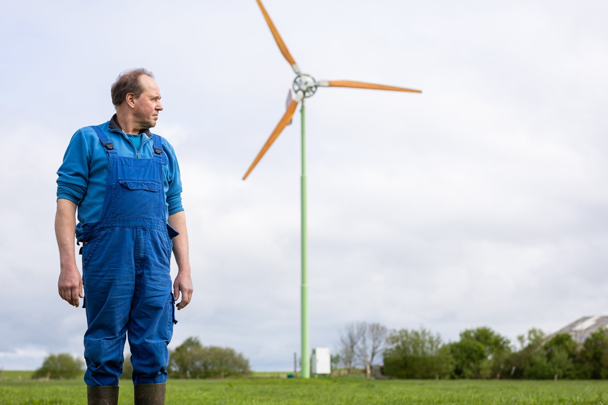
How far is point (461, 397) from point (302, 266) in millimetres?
19187

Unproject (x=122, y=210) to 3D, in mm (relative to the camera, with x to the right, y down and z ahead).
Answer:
(-1135, 47, 3478)

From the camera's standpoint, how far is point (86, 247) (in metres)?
3.48

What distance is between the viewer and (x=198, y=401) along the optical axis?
919 centimetres

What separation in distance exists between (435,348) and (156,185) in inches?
2551

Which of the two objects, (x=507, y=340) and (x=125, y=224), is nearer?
(x=125, y=224)

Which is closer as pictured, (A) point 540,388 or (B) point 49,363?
(A) point 540,388

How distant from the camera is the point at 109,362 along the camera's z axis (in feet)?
11.2

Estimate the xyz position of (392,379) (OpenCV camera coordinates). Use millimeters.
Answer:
(7657, 15317, 48995)

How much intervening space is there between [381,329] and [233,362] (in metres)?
17.1

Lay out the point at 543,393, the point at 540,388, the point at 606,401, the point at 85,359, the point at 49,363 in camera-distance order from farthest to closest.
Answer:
1. the point at 49,363
2. the point at 540,388
3. the point at 543,393
4. the point at 606,401
5. the point at 85,359

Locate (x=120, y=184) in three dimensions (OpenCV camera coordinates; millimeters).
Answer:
(-1162, -115, 3522)

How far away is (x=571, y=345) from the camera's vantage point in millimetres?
50237

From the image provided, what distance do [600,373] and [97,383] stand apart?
5315 cm

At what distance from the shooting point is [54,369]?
5375cm

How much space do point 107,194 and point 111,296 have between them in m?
0.64

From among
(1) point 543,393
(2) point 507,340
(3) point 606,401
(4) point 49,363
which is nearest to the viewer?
(3) point 606,401

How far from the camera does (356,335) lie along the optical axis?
62662 millimetres

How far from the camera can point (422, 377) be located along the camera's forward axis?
56.0m

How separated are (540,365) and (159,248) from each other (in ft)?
173

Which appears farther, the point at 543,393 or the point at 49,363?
the point at 49,363

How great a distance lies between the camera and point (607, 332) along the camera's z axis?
52.6 metres

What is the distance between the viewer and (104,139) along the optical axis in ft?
12.0
